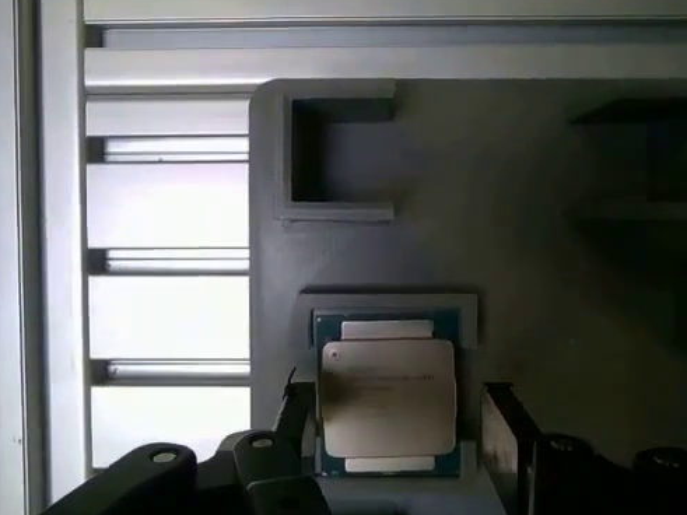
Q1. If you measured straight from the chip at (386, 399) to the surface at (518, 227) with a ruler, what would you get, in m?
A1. 0.071 m.

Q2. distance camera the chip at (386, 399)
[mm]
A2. 175 mm.

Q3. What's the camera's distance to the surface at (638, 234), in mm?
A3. 183 mm.

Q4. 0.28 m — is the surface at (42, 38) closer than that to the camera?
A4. Yes.

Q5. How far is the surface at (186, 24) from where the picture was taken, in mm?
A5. 190 mm.

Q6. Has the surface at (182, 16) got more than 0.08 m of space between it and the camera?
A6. Yes.

